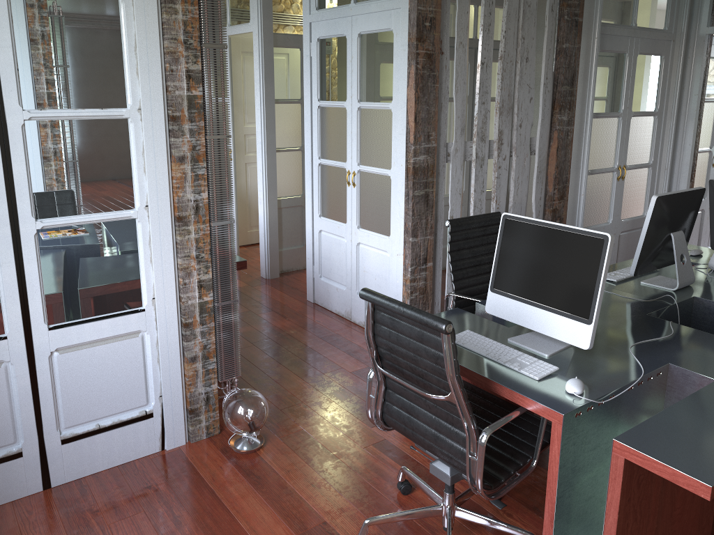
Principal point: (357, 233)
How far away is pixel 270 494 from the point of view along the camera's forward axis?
2648 mm

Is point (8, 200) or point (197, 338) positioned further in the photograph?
point (197, 338)

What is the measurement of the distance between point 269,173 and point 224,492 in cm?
326

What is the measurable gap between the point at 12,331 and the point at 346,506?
5.04ft

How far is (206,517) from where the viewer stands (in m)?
2.50

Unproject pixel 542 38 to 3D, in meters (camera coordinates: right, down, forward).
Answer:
(1.82, -1.91, 6.06)

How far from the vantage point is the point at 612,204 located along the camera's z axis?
4789 mm

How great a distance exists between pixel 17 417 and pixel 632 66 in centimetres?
448

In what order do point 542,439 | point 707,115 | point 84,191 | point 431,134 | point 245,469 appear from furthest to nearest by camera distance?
point 707,115 > point 431,134 > point 245,469 > point 84,191 > point 542,439

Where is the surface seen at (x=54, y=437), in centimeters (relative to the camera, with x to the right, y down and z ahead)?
(-130, 88, 265)

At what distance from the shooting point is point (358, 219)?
4405mm

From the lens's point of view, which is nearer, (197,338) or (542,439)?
(542,439)

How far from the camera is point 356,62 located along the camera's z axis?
417cm

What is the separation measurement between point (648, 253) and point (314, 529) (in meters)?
2.00

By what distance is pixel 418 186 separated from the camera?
11.4 feet

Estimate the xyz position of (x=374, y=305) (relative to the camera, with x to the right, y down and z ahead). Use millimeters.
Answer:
(60, 253, 2150)

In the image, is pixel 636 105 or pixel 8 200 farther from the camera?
pixel 636 105

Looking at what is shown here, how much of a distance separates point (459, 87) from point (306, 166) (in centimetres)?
163

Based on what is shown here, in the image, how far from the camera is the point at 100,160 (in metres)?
2.57

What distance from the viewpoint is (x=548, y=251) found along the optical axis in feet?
7.57

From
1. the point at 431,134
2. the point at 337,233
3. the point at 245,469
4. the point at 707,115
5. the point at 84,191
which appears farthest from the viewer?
the point at 707,115

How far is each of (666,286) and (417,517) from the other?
1.73m

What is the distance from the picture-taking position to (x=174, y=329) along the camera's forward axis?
9.44 ft
